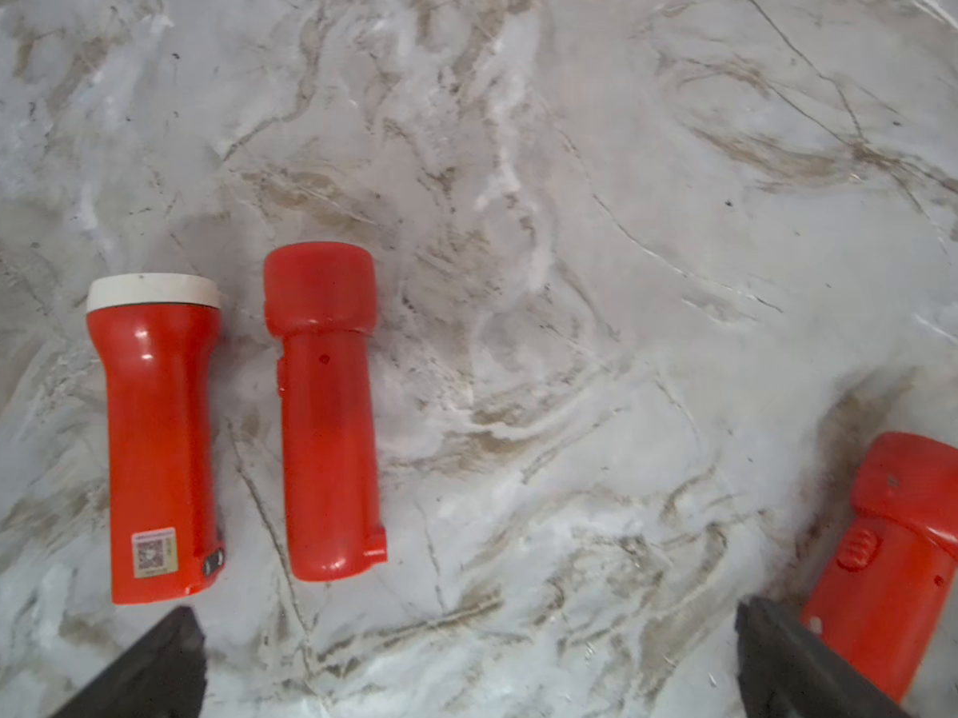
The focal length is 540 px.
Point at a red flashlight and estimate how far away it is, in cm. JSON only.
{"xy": [319, 278], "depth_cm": 20.8}
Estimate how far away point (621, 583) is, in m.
0.23
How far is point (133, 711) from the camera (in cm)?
7.3
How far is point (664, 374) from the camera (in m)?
0.24
